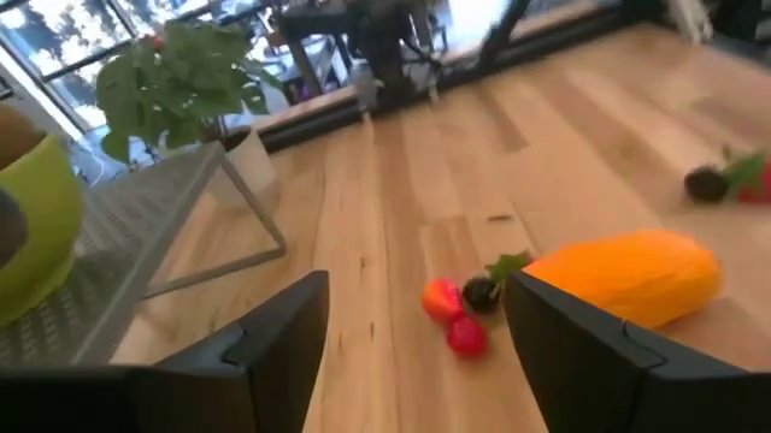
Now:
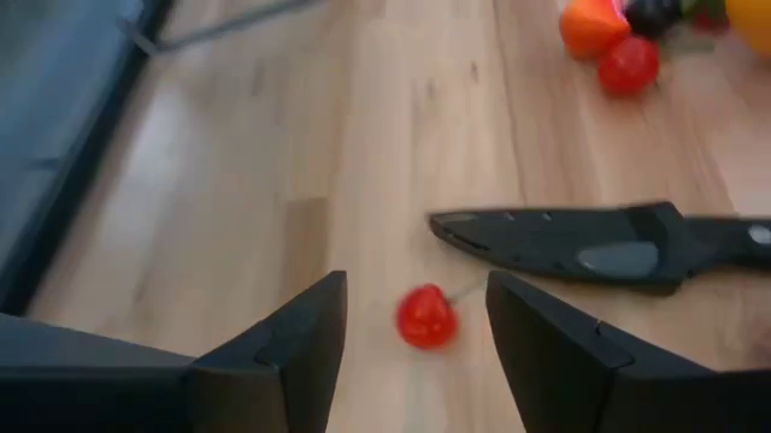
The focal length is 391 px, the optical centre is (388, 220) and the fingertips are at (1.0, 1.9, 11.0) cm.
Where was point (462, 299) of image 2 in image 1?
out of view
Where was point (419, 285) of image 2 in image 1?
out of view
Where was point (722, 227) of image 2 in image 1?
out of view
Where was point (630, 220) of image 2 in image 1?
out of view
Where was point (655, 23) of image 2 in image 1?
[480, 304]
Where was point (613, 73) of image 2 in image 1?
[456, 343]
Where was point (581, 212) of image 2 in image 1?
out of view
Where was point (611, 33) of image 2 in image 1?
[451, 312]
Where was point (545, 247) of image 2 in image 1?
out of view
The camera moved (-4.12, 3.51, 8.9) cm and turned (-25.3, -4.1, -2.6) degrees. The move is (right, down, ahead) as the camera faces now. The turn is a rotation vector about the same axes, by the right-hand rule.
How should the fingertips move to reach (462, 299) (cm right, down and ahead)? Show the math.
Same point in image 1: out of view, so can't triangulate
Estimated depth ≈ 17.0 cm
Right of the camera = (x − centre x) × depth / focal length = (462 − 388) × 17.0 / 391 = 3.2 cm
Down from the camera = (y − centre y) × depth / focal length = (299 − 220) × 17.0 / 391 = 3.4 cm
Offset = (right, down, depth) − fingertips = (3.2, 3.4, 17.0) − (1.0, 1.9, 11.0) = (2.2, 1.5, 6.0) cm
Between the fingers? no
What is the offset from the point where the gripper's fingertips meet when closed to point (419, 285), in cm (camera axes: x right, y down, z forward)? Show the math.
Same point in image 1: out of view, so can't triangulate
Estimated depth ≈ 17.9 cm
Right of the camera = (x − centre x) × depth / focal length = (419 − 388) × 17.9 / 391 = 1.4 cm
Down from the camera = (y − centre y) × depth / focal length = (285 − 220) × 17.9 / 391 = 3.0 cm
Offset = (right, down, depth) − fingertips = (1.4, 3.0, 17.9) − (1.0, 1.9, 11.0) = (0.4, 1.1, 6.9) cm
Between the fingers? no
